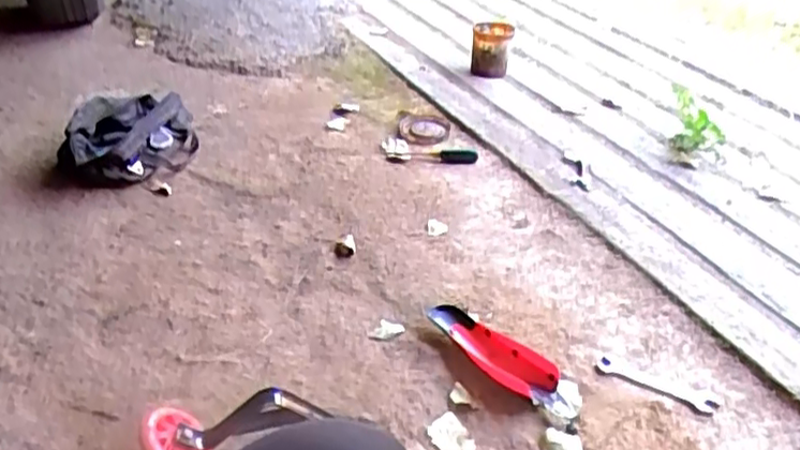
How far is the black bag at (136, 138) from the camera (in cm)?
169.4
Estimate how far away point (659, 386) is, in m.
1.132
